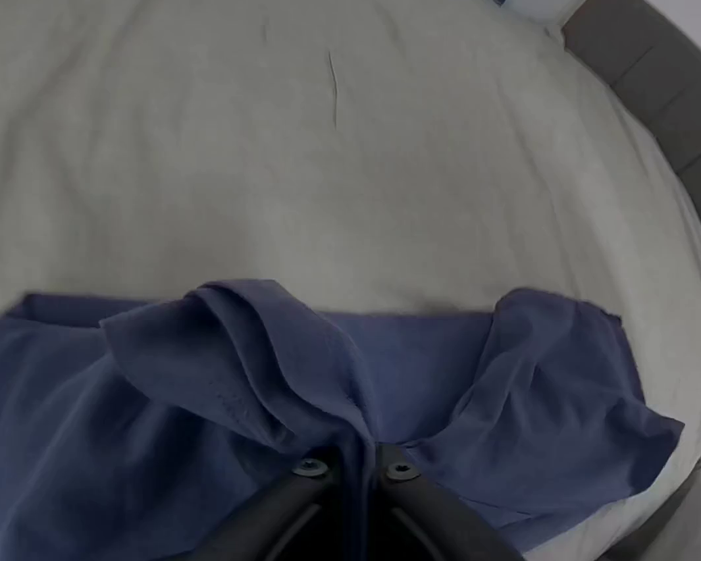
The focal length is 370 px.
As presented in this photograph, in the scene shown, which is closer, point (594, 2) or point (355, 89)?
point (355, 89)

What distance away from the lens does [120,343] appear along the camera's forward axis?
112mm

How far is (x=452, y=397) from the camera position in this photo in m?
0.201

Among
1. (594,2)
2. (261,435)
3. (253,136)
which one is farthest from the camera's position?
(594,2)

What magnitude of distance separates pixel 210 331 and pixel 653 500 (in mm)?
422

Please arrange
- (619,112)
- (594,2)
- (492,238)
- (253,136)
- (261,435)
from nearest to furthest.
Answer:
(261,435)
(253,136)
(492,238)
(619,112)
(594,2)

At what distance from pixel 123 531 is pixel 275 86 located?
0.976 ft

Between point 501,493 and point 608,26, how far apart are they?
1.152 meters

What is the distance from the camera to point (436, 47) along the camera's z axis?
41.8 cm

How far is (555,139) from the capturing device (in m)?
0.432

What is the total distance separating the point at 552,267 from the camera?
30.9 cm

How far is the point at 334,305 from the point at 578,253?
0.277 meters

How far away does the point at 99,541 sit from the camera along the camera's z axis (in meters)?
0.105

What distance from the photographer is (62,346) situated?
0.437 ft

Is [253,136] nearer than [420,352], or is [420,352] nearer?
[420,352]

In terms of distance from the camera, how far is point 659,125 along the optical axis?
0.608 meters

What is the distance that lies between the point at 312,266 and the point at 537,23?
120.8 centimetres

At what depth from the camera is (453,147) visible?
323mm

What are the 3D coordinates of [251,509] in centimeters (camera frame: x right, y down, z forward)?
(-2.2, 5.0, 7.1)

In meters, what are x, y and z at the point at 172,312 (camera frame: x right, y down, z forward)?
(-0.062, 0.011, 0.121)

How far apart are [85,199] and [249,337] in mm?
140

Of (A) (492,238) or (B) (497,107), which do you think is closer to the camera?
(A) (492,238)

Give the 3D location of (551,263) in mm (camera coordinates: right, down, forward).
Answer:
(183, -16, 311)
